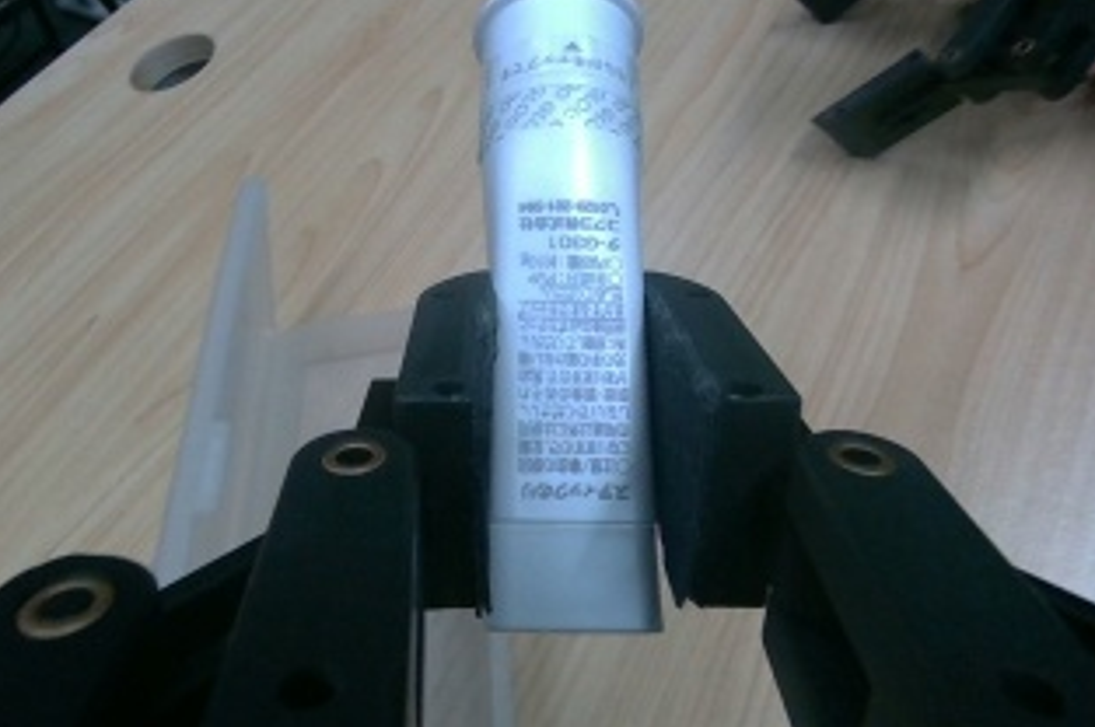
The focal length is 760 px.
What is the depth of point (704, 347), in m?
0.085
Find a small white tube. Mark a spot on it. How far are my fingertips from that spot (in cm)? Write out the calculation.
Where the fingertips would meet: at (562, 358), depth ≈ 11.2 cm
Small white tube: at (571, 564), depth ≈ 8.9 cm
Forward = object depth − fingertip depth = 8.9 − 11.2 = -2.3 cm
Right of the fingertips ≈ -0.1 cm
Down from the fingertips ≈ 2.3 cm
Total distance = √(forward² + right² + down²) = √((-2.3)² + (-0.1)² + 2.3²) = 3.3 cm
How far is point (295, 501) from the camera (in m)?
0.067
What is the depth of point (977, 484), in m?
0.196
